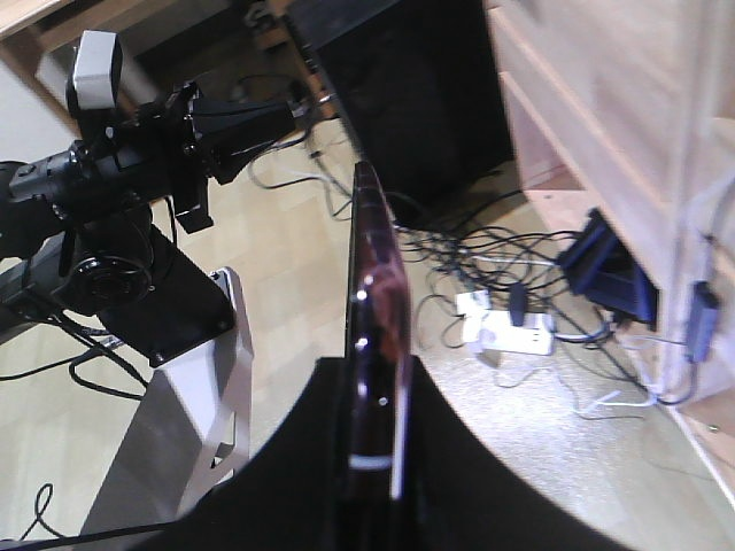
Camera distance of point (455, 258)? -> 4.7 ft.
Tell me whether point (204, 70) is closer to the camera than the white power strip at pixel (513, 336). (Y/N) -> N.
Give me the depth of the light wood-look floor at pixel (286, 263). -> 5.4 ft.
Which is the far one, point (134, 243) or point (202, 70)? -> Point (202, 70).
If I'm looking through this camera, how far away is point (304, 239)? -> 5.5 ft.
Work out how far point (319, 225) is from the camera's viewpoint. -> 5.6 ft.
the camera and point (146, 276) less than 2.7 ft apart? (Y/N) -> Y.
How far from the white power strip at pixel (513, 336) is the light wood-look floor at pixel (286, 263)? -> 2.3 ft.
